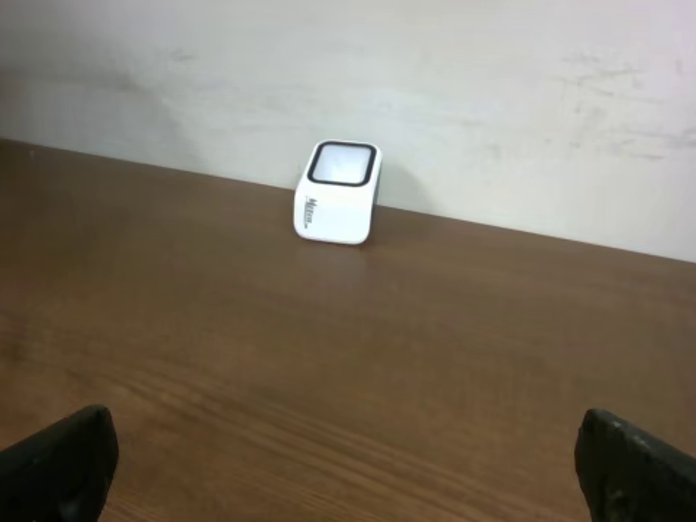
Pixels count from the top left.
estimated depth of point (296, 483) (mm):
276
point (545, 424) depth (from camera) (mm):
325
point (273, 237) depth value (mm):
567
